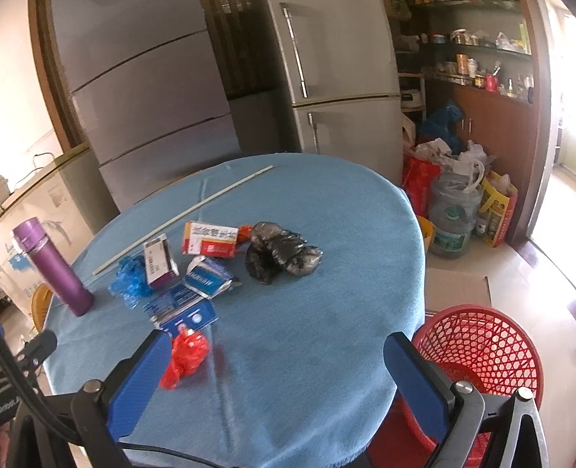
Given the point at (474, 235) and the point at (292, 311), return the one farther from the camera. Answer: point at (474, 235)
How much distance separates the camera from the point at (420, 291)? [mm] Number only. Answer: 317
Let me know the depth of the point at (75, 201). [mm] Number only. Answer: 864
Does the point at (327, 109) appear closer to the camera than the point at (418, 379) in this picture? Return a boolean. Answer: False
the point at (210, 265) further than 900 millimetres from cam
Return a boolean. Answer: False
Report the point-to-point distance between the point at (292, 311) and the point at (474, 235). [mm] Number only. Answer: 1326
